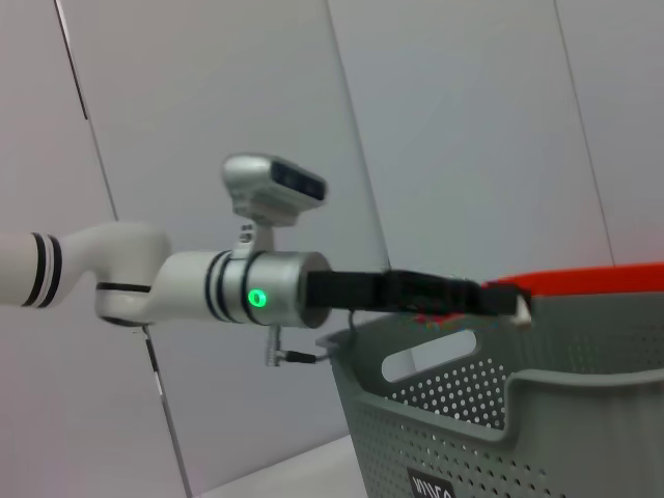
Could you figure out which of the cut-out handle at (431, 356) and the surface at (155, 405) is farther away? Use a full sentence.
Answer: Of the cut-out handle at (431, 356) and the surface at (155, 405), the more distant from the viewpoint is the cut-out handle at (431, 356).
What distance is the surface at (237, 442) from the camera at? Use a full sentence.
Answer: Seen from the camera, the surface at (237, 442) lies at a depth of 86.7 cm.
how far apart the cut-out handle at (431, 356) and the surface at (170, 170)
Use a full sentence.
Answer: The segment joining the cut-out handle at (431, 356) and the surface at (170, 170) has a length of 46.8 cm.
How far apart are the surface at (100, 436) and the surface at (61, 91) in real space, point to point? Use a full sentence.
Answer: The segment joining the surface at (100, 436) and the surface at (61, 91) has a length of 44.2 cm.
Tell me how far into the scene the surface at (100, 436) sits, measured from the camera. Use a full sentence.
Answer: The surface at (100, 436) lies at roughly 80.7 cm from the camera.
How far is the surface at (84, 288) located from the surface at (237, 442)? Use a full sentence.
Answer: The estimated distance from the surface at (237, 442) to the surface at (84, 288) is 28.9 cm.
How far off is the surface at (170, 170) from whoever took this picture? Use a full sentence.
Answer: In this image, the depth of the surface at (170, 170) is roughly 85.2 cm.
